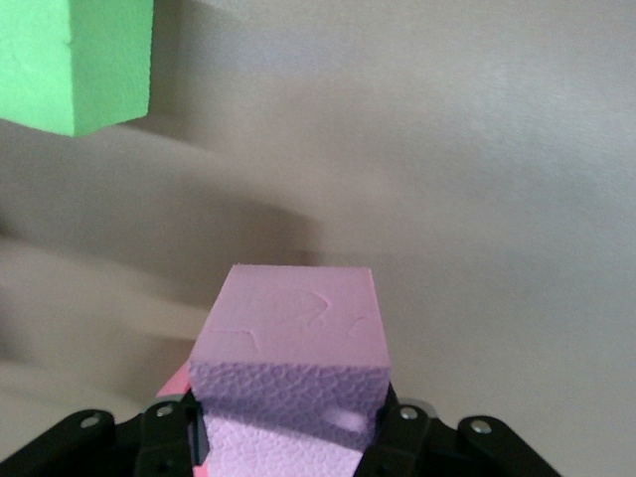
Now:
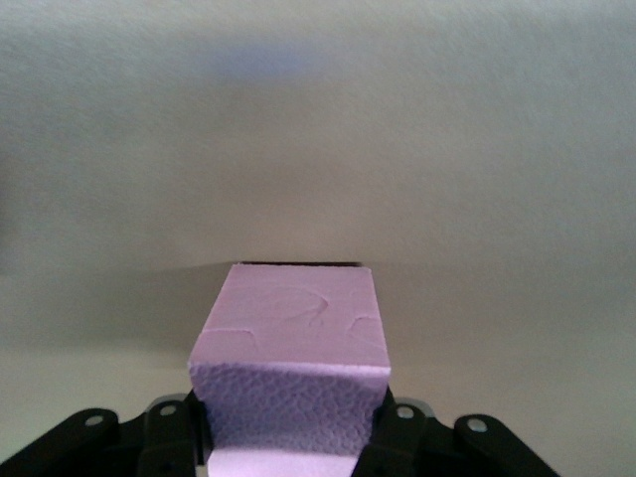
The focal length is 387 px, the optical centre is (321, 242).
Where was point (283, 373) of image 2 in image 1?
moved
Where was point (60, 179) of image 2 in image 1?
hidden
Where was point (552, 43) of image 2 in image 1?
[602, 452]
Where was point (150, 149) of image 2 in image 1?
hidden
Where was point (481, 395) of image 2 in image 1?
out of view
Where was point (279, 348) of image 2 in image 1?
moved
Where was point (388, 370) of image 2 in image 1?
moved
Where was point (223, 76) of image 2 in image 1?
hidden
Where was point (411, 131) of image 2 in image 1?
hidden
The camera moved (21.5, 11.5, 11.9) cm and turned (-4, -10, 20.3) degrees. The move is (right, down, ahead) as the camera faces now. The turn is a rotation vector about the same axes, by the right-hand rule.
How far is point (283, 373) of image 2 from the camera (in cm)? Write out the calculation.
In image 1: it moved, so can't triangulate
Estimated depth ≈ 11.1 cm
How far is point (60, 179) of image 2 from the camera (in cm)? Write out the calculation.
In image 1: hidden, so can't triangulate
Estimated depth ≈ 15.1 cm
